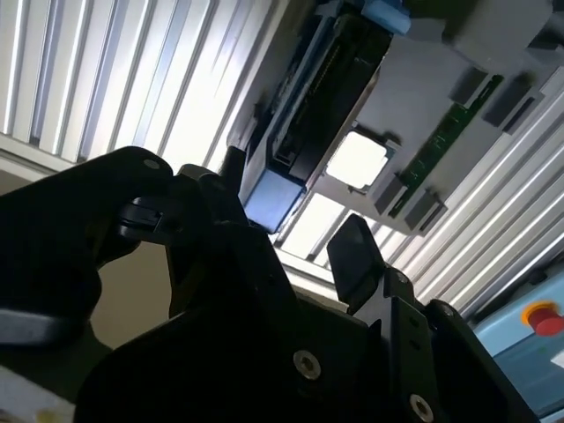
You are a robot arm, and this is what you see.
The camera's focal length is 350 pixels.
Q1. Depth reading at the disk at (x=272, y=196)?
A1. 15.2 cm

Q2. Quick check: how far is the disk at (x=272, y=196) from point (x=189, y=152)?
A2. 17.1 cm

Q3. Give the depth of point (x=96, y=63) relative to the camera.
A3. 26.2 cm

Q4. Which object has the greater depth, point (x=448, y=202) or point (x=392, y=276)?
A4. Point (x=448, y=202)

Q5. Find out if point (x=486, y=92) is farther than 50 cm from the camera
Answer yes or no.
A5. No

